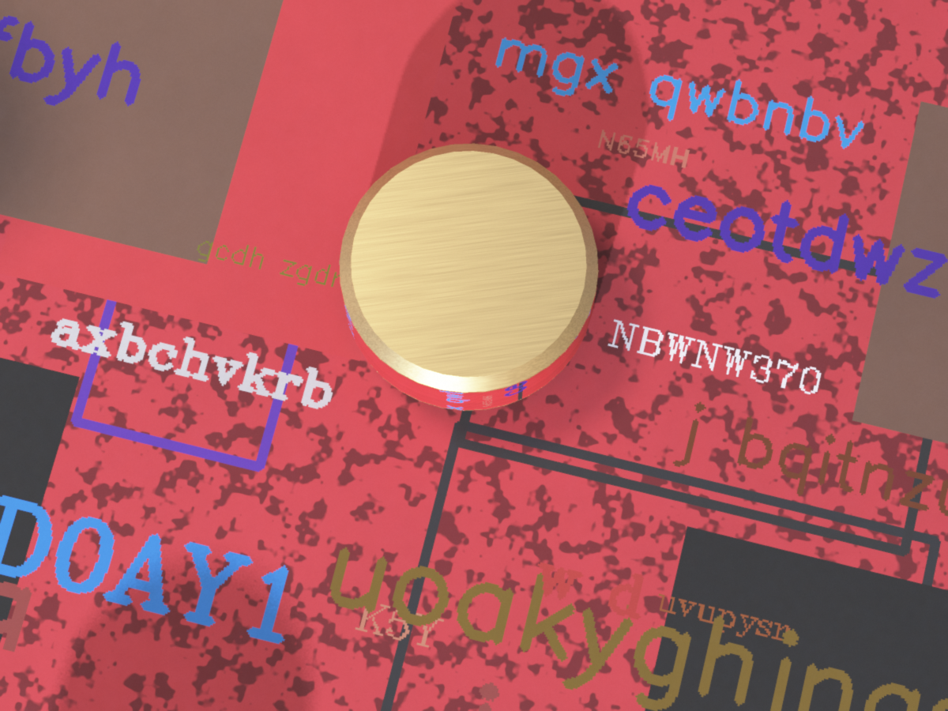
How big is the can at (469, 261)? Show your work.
Physical size ~ 8.8 cm
Edge pixels: (451, 409), (484, 144)
Size in the image = sqrt((484 - 451)**2 + (409 - 144)**2) = 267 px
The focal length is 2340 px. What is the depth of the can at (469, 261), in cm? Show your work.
Depth = focal length * physical size / size in the image = 2340 * 8.8 / 267 = 77.1 cm
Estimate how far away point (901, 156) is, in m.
0.81
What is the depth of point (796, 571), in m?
0.77
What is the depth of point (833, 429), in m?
0.79
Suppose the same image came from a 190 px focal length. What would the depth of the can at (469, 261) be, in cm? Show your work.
Depth = focal length * physical size / size in the image = 190 * 8.8 / 267 = 6.3 cm
